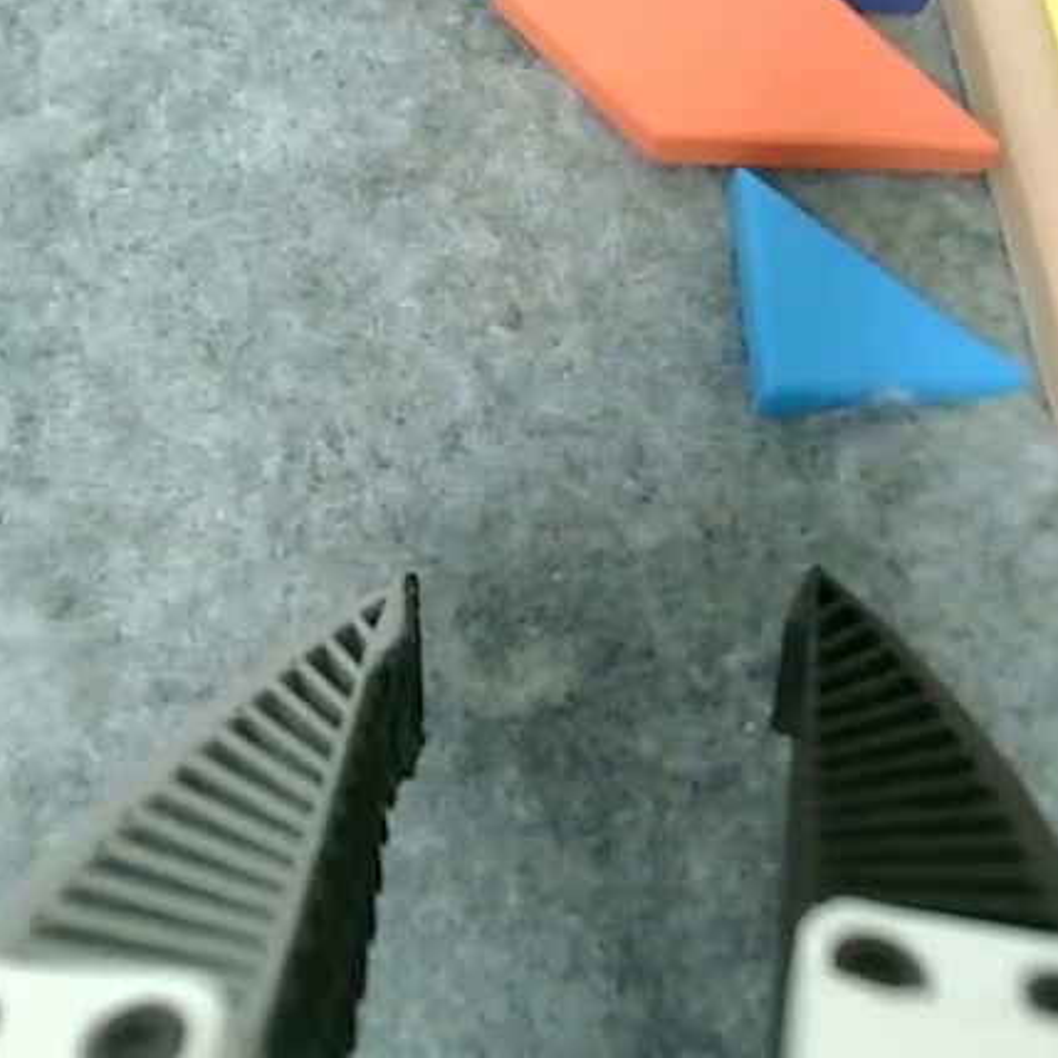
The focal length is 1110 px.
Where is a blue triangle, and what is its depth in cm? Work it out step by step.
Pixel: (841, 315)
Edge pixels: (781, 413), (884, 271)
Apparent size = sqrt((884 - 781)^2 + (413 - 271)^2) = 175 px
Actual size: about 2.3 cm
Distance = focal length * actual size / apparent size = 1110 * 2.3 / 175 = 14.6 cm
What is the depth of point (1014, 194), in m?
0.155
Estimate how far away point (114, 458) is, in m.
0.155
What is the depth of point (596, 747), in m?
0.144
